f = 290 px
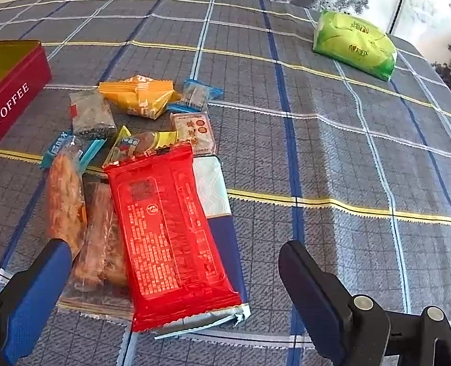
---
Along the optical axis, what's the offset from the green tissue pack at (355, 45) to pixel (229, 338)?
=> Estimated -20.2 centimetres.
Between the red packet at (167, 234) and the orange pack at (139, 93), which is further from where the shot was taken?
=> The orange pack, it's more distant.
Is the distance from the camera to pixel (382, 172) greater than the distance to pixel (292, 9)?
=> No.
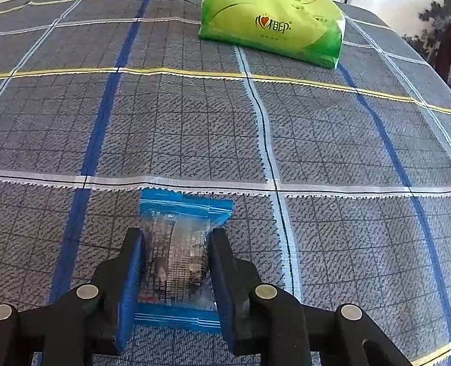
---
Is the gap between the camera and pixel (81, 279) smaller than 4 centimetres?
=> No.
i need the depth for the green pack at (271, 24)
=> Roughly 22.0 centimetres.
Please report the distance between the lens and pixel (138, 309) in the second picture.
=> Close to 10.2 centimetres.
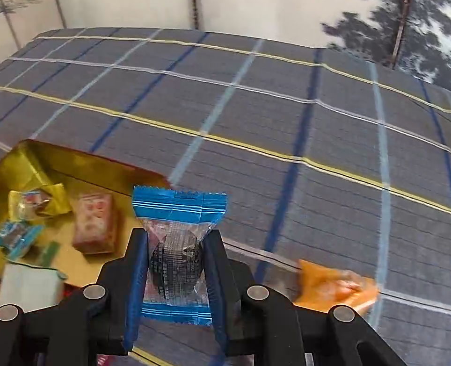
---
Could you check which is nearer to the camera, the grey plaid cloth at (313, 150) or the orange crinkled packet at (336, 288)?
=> The closer one is the orange crinkled packet.
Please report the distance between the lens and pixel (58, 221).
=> Roughly 23.1 centimetres from the viewpoint.
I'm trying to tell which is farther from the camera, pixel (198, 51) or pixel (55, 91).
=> It would be pixel (198, 51).
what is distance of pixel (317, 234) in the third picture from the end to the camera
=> The depth is 21.5 centimetres.
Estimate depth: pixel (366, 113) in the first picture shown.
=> Depth: 32.3 centimetres.
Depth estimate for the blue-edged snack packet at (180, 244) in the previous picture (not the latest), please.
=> 11.1 centimetres from the camera.
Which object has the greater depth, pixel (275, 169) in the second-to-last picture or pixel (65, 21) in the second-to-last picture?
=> My answer is pixel (65, 21) in the second-to-last picture.
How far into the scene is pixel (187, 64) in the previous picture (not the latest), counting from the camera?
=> The depth is 21.8 centimetres.
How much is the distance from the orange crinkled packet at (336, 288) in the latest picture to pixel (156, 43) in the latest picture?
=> Around 48.1 centimetres, point to point.
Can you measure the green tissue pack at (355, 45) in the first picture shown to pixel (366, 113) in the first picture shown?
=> Roughly 12.3 centimetres.
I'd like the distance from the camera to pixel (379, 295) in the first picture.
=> About 19.0 centimetres.
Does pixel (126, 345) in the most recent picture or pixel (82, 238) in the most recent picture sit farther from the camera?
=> Farther: pixel (82, 238) in the most recent picture
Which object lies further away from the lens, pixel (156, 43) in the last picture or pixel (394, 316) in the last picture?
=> My answer is pixel (156, 43) in the last picture.
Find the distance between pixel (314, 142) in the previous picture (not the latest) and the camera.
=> Approximately 18.3 centimetres.
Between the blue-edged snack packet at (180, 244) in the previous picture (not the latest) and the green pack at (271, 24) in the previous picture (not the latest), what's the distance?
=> I get 20.2 centimetres.
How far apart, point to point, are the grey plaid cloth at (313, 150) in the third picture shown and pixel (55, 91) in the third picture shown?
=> Just about 38.0 centimetres.
